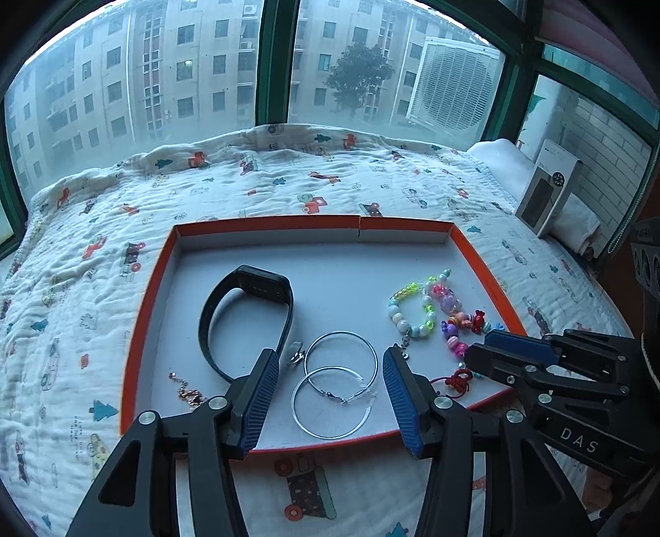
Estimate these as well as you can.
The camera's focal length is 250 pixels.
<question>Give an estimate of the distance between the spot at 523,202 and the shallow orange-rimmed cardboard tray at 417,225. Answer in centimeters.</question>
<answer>Roughly 30.8 centimeters.</answer>
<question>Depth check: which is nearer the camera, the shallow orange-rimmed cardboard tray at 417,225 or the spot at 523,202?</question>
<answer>The closer one is the shallow orange-rimmed cardboard tray at 417,225.</answer>
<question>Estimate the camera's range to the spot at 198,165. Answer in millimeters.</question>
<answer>It's 339 millimeters away.</answer>
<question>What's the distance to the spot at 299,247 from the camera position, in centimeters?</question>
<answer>Somewhere near 24.3 centimeters.</answer>
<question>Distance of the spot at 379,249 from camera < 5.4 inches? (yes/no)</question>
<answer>No</answer>
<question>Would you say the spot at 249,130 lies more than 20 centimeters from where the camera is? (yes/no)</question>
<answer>Yes</answer>
